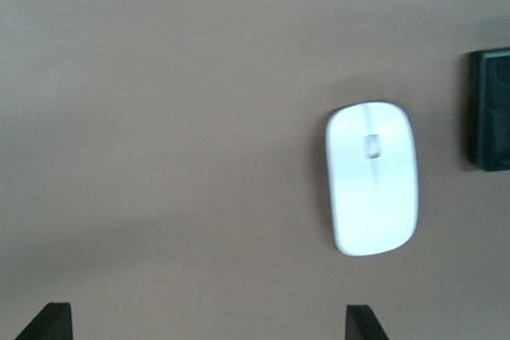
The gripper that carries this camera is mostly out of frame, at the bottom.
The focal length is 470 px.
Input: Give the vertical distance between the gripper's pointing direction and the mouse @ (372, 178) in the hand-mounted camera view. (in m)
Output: up: 0.033
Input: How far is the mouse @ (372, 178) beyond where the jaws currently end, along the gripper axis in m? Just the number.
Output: 0.151
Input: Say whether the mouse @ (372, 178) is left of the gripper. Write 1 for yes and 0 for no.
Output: 0
